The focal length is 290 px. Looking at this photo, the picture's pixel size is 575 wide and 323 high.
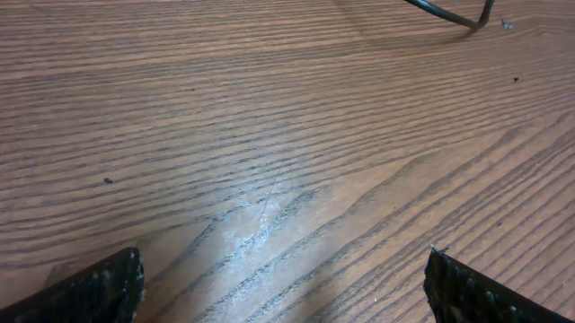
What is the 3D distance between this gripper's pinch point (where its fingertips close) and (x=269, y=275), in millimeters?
50

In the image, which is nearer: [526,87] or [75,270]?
[75,270]

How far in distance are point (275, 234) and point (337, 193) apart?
43mm

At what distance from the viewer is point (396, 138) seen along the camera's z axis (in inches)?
7.47

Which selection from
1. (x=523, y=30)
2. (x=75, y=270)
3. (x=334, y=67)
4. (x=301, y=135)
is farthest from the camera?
(x=523, y=30)

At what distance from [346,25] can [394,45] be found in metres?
0.040

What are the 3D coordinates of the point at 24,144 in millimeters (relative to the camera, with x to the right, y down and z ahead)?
(-118, -8, 129)

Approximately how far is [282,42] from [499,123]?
0.177m

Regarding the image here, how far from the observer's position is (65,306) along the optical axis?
63 millimetres

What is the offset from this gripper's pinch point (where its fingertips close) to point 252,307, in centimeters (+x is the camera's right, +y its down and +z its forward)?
(-1.6, 3.3, 3.8)

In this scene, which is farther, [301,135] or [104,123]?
[301,135]

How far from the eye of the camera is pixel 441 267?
0.087 meters

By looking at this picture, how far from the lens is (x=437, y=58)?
0.228 m

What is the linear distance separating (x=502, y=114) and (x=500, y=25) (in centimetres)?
10.4

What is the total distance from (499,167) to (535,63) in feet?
0.438

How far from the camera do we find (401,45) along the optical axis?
0.726ft

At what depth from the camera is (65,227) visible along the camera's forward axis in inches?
4.85

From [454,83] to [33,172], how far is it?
0.267 metres

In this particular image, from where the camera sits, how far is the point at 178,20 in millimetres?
173

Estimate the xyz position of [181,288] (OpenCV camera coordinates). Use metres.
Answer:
(-0.047, 0.056, 0.128)

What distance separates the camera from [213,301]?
0.425 ft

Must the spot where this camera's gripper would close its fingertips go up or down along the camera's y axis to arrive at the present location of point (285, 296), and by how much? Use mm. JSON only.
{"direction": "down", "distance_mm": 30}

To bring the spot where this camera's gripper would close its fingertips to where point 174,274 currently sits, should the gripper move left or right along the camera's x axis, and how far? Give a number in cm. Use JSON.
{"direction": "left", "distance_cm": 4.9}

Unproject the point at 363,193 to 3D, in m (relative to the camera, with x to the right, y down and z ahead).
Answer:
(0.043, 0.018, 0.169)

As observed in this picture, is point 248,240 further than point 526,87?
No

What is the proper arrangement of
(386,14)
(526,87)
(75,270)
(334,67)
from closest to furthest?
(75,270) < (334,67) < (386,14) < (526,87)

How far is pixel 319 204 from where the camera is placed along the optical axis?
15.9 centimetres
